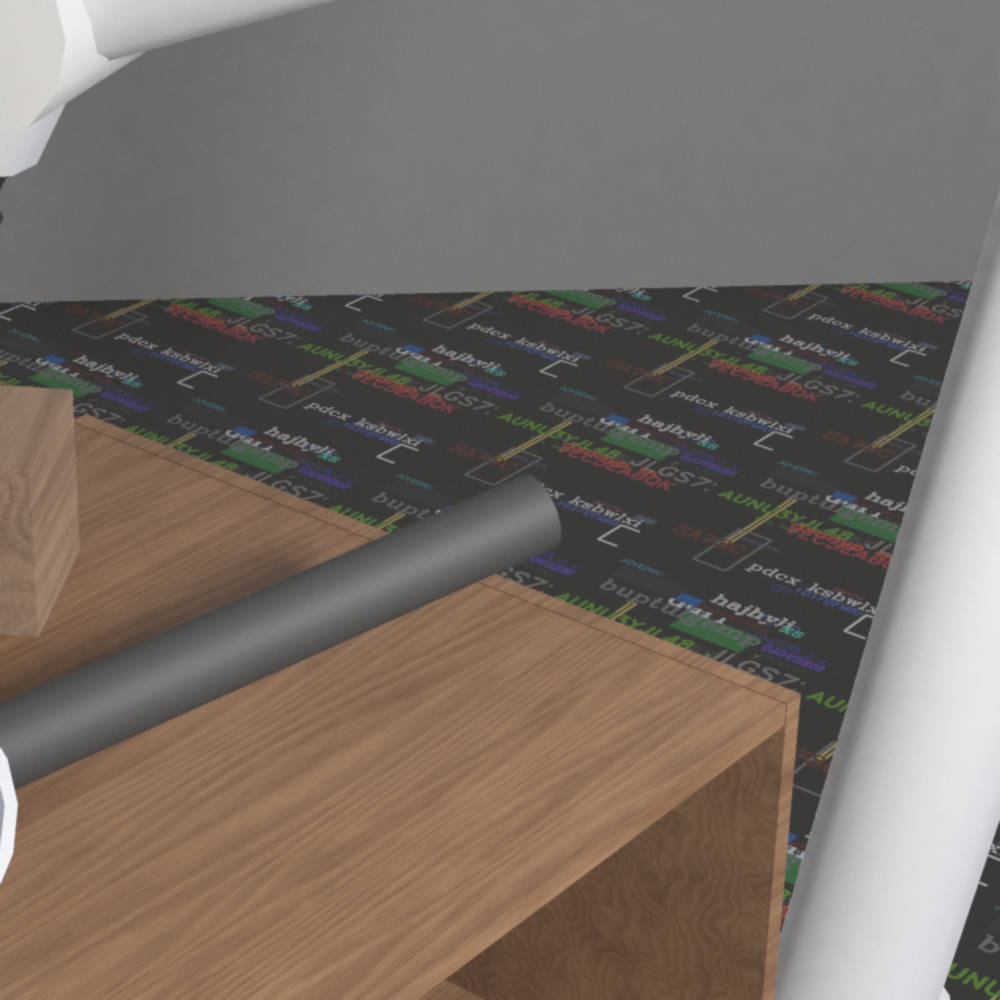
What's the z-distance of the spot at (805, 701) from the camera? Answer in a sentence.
The camera sees the spot at (805, 701) at a depth of 3.4 m.
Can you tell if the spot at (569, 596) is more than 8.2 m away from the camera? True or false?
False.
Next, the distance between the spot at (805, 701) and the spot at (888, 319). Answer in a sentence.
The vector from the spot at (805, 701) to the spot at (888, 319) has a length of 1.2 m.
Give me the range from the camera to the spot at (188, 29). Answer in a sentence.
The estimated depth of the spot at (188, 29) from the camera is 1.1 m.
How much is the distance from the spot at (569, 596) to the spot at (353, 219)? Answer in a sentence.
The spot at (353, 219) lies at a distance from the spot at (569, 596) of about 1.0 m.
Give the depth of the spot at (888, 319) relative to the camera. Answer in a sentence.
The image puts the spot at (888, 319) at a depth of 4.5 m.
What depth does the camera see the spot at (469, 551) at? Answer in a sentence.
The estimated depth of the spot at (469, 551) from the camera is 0.8 m.
